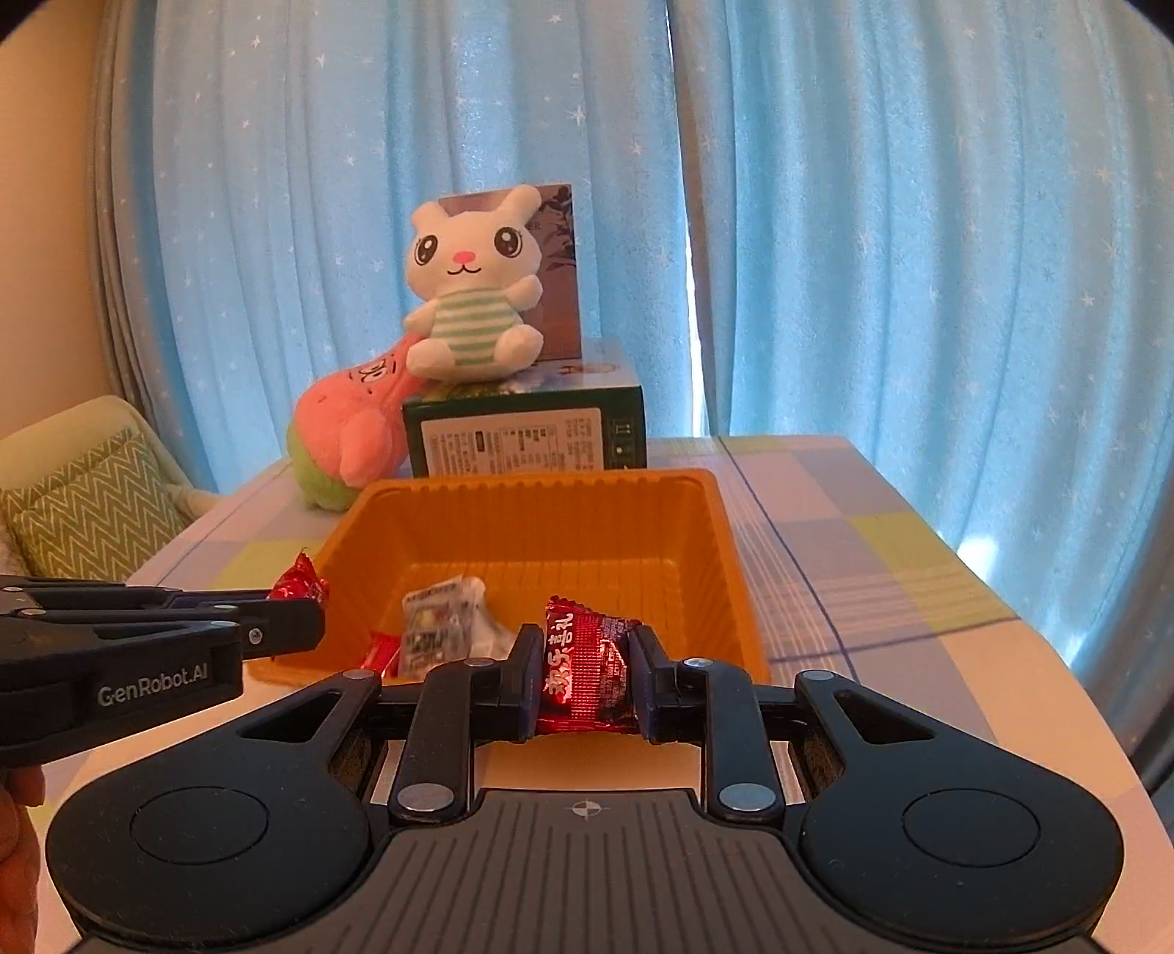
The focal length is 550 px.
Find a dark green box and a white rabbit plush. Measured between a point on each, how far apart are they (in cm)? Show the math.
Dark green box: pixel (560, 415), depth: about 44.8 cm
White rabbit plush: pixel (470, 263), depth: about 42.9 cm
Difference across the image: about 15.4 cm
Depth difference = 44.8 - 42.9 = 1.9 cm
Total distance = sqrt(difference across the image^2 + depth difference^2) = sqrt(15.4^2 + 1.9^2) = 15.5 cm
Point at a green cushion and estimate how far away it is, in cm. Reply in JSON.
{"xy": [116, 475], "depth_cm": 86.4}
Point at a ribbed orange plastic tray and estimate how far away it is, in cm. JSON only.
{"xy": [642, 544], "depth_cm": 41.9}
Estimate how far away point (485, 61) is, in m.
0.595
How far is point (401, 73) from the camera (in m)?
0.640
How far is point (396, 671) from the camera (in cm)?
30.5
